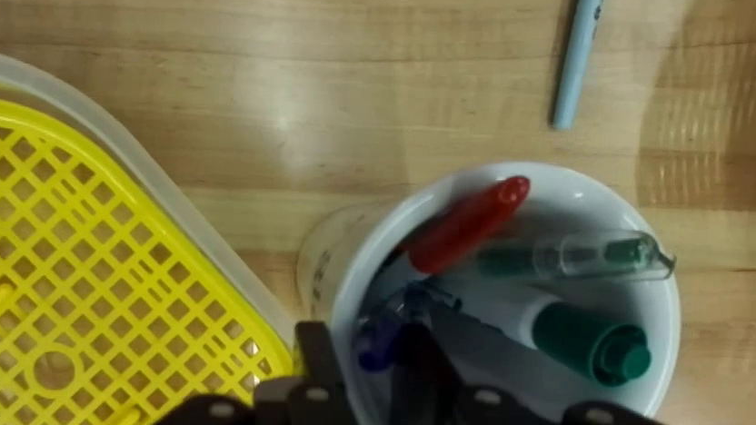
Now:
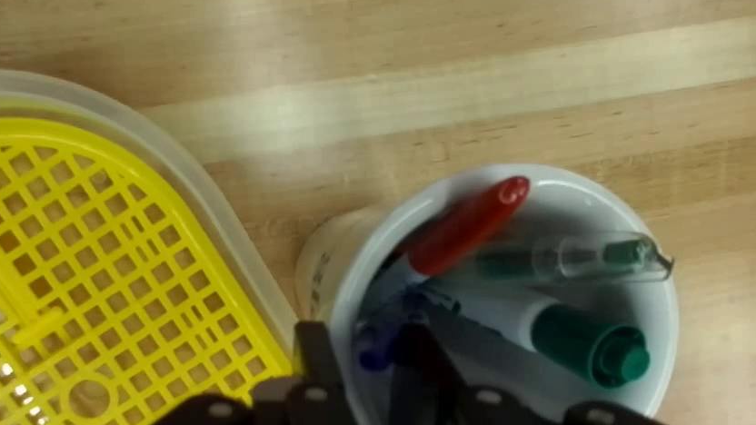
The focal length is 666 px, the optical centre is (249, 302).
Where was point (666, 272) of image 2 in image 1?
moved
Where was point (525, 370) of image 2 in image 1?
moved
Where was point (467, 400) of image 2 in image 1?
on the gripper
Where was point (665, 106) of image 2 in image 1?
hidden
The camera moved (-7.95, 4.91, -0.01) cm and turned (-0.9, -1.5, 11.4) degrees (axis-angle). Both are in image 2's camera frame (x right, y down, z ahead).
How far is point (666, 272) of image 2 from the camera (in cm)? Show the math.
Same point in image 1: it moved, so can't triangulate
Depth by eye ~ 15.1 cm
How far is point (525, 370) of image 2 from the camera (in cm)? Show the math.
Same point in image 1: it moved, so can't triangulate
Depth by eye ~ 17.7 cm
